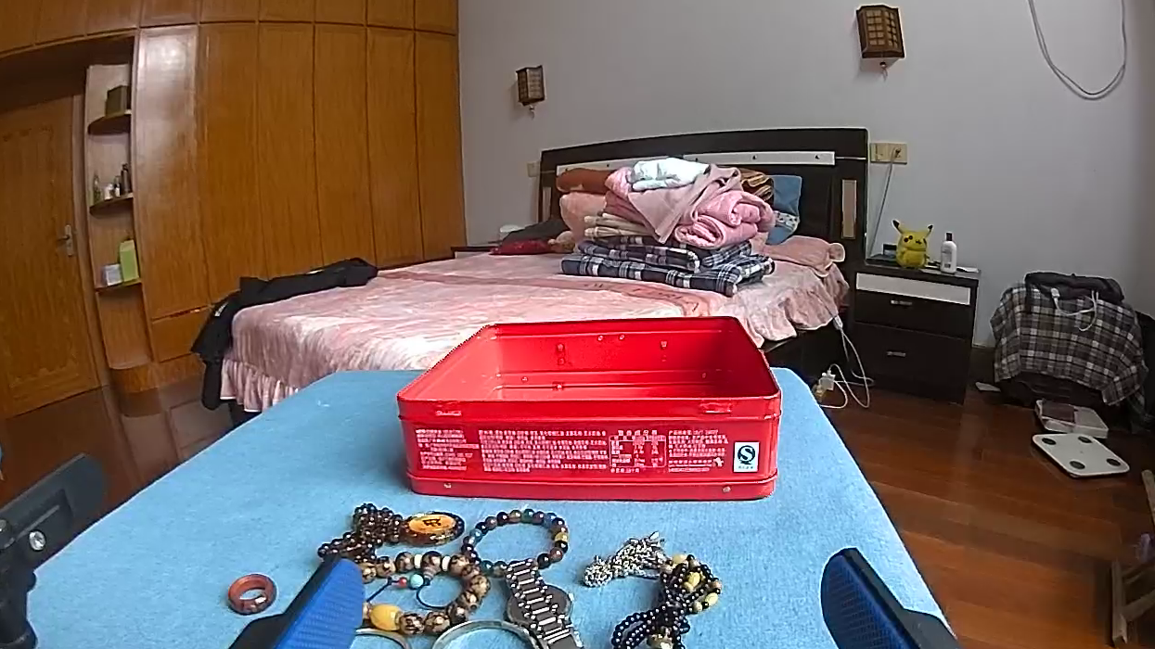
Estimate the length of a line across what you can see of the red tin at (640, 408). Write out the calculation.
Physical size ≈ 23.8 cm
Opposite edges: (398, 411), (780, 407)
Size in the image = √((780 − 398)² + (411 − 407)²) = 382 px
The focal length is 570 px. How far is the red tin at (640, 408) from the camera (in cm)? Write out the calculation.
Distance from the camera = focal length × physical size ÷ size in the image = 570 × 23.8 ÷ 382 = 35.5 cm
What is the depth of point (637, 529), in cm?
32.3
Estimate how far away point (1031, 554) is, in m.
0.961
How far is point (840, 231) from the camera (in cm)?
225.2
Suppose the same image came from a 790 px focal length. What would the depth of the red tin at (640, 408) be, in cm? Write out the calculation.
Distance from the camera = focal length × physical size ÷ size in the image = 790 × 23.8 ÷ 382 = 49.2 cm
